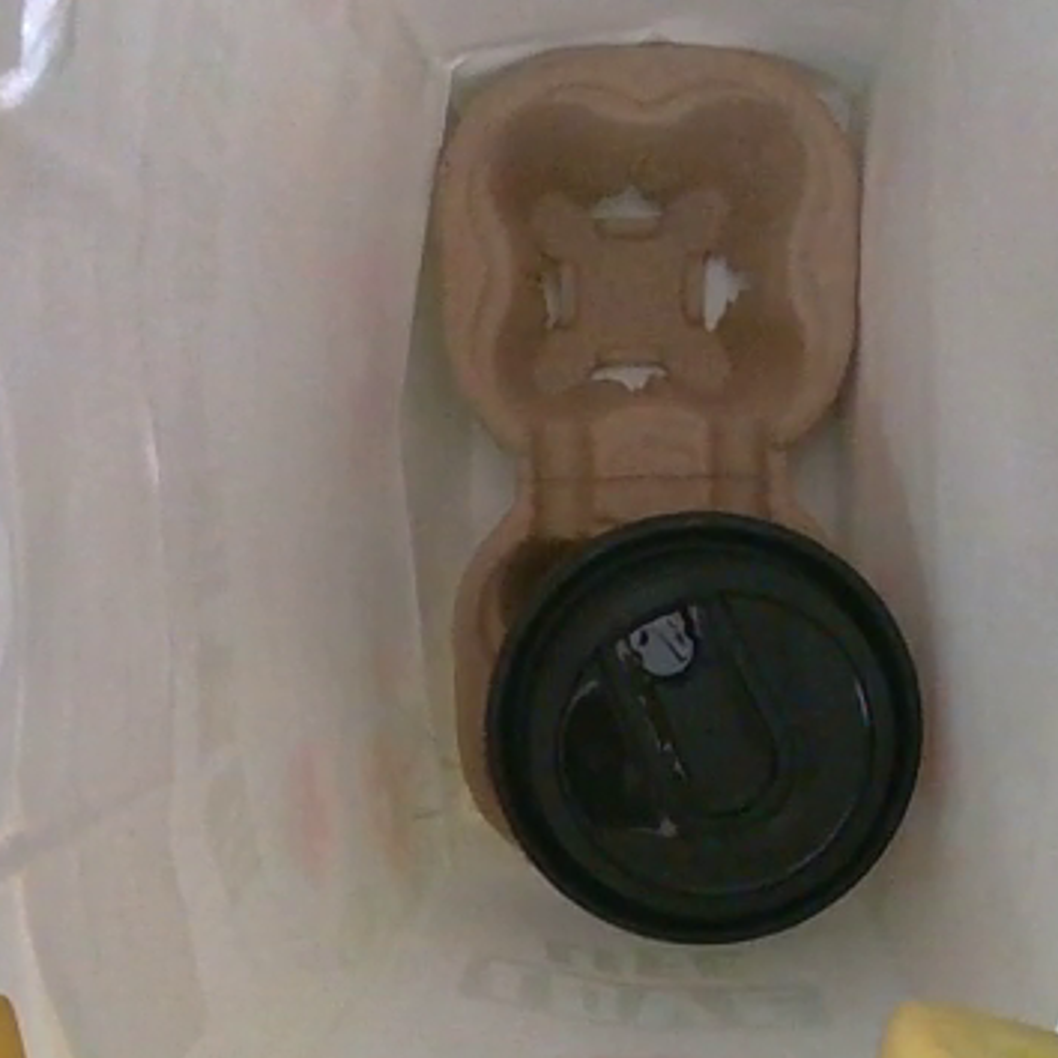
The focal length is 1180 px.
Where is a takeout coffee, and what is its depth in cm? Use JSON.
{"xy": [703, 727], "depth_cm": 22.7}
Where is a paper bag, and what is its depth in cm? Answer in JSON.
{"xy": [171, 515], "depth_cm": 17.4}
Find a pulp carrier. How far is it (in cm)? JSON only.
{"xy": [644, 249], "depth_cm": 34.0}
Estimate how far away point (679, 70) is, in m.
0.295
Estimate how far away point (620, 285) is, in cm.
34.2
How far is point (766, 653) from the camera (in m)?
0.227
